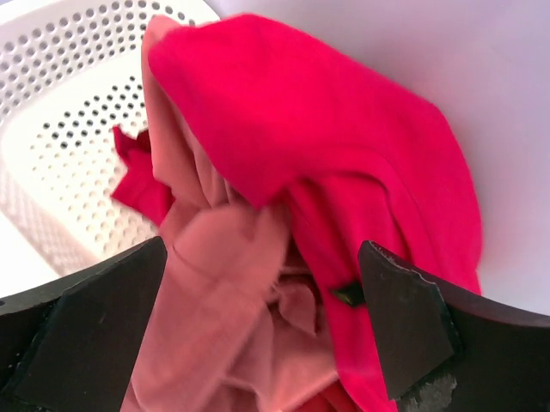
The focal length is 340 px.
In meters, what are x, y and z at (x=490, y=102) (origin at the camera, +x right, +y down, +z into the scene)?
(0.136, -0.069, 0.210)

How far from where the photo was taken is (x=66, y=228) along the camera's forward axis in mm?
294

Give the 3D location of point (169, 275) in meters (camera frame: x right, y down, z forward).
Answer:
(-0.064, 0.039, 0.203)

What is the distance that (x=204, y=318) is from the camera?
0.630 feet

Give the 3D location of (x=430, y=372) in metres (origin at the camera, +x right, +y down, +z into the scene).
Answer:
(0.039, 0.040, 0.082)

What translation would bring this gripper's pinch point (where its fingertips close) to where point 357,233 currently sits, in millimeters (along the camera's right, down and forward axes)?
(49, -5, 25)

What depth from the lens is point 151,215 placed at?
0.973ft

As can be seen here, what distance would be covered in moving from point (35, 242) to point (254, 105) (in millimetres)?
181

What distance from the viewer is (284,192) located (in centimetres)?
18.3

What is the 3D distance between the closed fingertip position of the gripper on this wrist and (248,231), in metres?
0.06

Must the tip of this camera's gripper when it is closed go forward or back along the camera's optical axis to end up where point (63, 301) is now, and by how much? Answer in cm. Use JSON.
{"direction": "back", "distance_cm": 7.0}

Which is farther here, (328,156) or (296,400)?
(296,400)

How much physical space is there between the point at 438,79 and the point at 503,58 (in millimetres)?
38

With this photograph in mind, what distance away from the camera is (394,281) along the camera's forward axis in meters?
0.11

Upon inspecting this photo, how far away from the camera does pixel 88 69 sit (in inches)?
12.86

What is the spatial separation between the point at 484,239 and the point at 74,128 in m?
0.38

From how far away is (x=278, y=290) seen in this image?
23.0cm

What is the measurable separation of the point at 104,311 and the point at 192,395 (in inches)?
3.90

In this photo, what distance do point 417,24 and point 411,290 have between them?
18.9 centimetres

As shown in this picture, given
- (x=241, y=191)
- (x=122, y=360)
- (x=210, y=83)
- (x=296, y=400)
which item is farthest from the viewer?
(x=296, y=400)

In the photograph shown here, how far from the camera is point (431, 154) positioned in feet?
0.67

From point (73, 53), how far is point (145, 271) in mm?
279

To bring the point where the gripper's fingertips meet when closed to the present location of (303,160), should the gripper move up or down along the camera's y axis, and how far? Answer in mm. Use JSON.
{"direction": "up", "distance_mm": 41}

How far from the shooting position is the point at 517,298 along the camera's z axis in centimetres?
29.1

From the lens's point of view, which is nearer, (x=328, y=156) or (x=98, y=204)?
(x=328, y=156)

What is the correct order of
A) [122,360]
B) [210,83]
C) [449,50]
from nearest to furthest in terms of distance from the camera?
[122,360] → [210,83] → [449,50]
